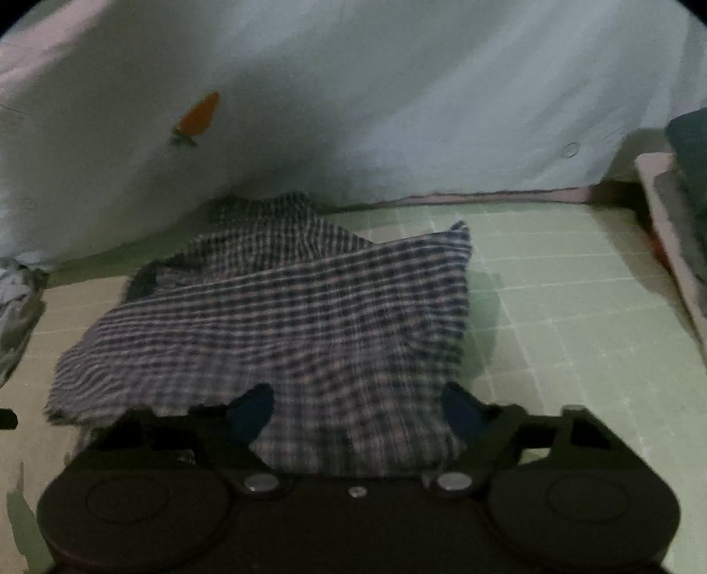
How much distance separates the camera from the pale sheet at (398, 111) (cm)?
29.6 centimetres.
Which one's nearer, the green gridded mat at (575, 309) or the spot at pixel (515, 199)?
The green gridded mat at (575, 309).
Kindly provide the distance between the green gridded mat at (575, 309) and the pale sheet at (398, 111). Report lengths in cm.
26.2 centimetres.
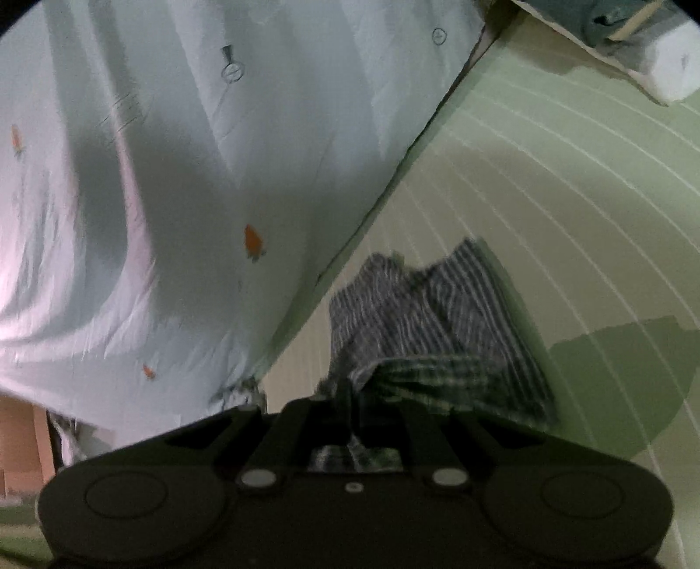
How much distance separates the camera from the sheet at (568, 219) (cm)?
22.9 centimetres.
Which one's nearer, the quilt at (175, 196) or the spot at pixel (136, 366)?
The quilt at (175, 196).
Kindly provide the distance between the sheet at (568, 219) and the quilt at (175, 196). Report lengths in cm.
48.0 centimetres.
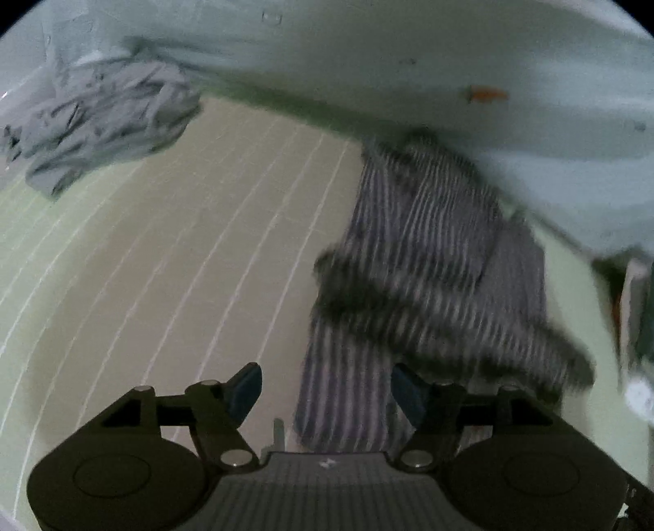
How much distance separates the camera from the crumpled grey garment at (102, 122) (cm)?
27.9 centimetres.
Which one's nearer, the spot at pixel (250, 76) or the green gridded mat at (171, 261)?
The green gridded mat at (171, 261).
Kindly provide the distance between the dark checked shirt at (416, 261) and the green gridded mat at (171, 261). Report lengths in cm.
22.2 centimetres.
